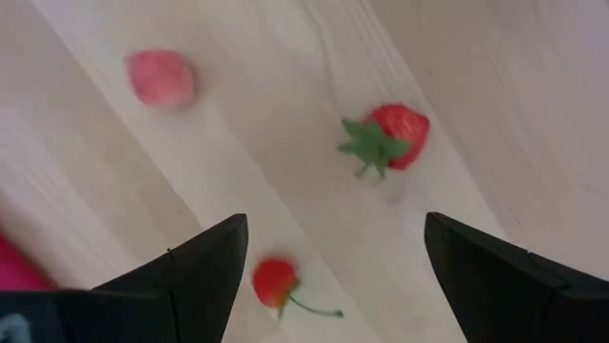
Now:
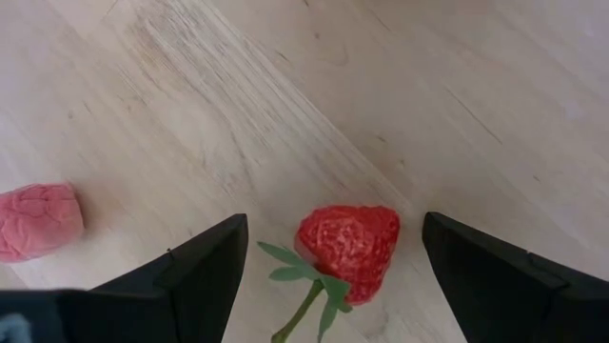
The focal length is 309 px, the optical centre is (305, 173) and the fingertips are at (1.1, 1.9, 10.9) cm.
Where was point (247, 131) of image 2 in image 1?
[334, 39]
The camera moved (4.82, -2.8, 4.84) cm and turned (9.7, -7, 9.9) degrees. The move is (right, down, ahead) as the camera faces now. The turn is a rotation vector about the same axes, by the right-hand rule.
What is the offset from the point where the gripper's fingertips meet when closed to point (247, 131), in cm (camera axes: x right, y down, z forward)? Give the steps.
In image 1: (334, 39)
Lens distortion: small
Corrected for the turn = (334, 39) rotated by (-9.7, 7, -9.9) degrees = (352, 90)
Shift in x = 352 − 247 = 105 px
Pixels from centre = 352 − 305 = 47 px
Depth = (focal length × move right − pixels from centre × move ahead) / shift = (309 × 4.82 − 47 × 4.84) / 105 = (1489.38 − 227.48) / 105 = 1261.9 / 105 = 12.0 cm
Right of the camera = (x − centre x) × depth / focal length = (247 − 305) × 12.0 / 309 = -2.3 cm
Down from the camera = (y − centre y) × depth / focal length = (131 − 173) × 12.0 / 309 = -1.6 cm
From the fingertips = (right, down, depth) − fingertips = (-2.3, -1.6, 12.0) − (1.1, 1.9, 10.9) = (-3.4, -3.5, 1.1) cm
Between the fingers? no
